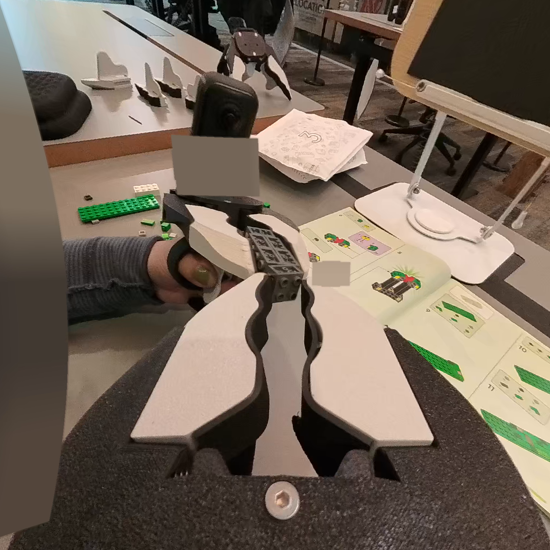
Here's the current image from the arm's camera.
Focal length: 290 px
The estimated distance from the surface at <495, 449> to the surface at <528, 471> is 26.3 cm.
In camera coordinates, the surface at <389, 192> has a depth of 52.3 cm.
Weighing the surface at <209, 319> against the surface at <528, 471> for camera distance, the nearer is the surface at <209, 319>.
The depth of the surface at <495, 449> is 5.6 cm.
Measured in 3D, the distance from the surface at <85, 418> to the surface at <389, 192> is 54.9 cm.
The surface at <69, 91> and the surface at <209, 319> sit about 60.9 cm from each other.
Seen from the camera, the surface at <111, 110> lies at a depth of 56.5 cm.
